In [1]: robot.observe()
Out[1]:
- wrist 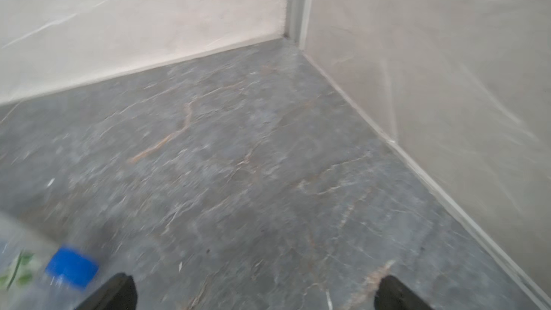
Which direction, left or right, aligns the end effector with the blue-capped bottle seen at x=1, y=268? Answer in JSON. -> {"estimate": "left"}
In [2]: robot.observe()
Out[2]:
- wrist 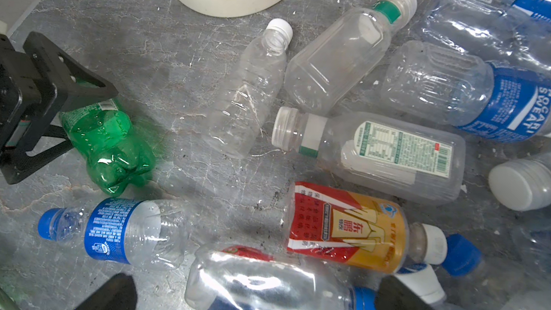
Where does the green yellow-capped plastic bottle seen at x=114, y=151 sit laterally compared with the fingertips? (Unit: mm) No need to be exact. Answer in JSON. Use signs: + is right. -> {"right_mm": -137}
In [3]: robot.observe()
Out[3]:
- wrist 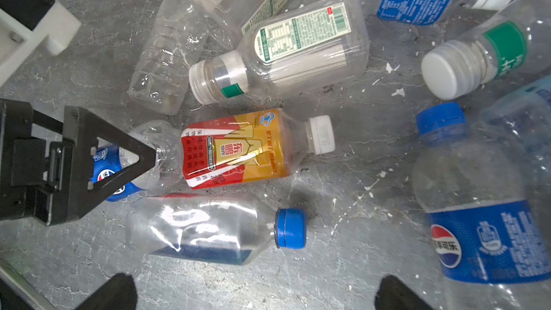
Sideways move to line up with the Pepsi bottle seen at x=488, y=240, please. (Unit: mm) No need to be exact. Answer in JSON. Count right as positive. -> {"right_mm": 143}
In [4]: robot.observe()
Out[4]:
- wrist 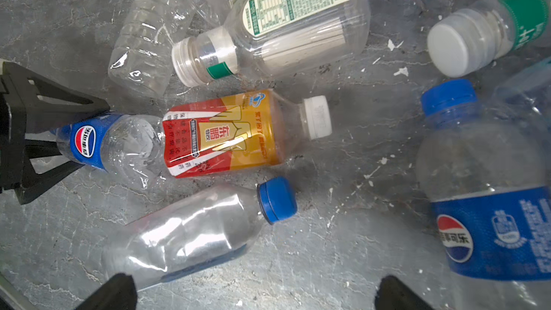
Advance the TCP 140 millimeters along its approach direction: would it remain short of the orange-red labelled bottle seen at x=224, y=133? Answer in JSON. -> {"estimate": false}
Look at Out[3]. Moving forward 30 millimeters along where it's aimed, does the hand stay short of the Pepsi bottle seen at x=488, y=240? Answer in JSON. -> {"estimate": true}
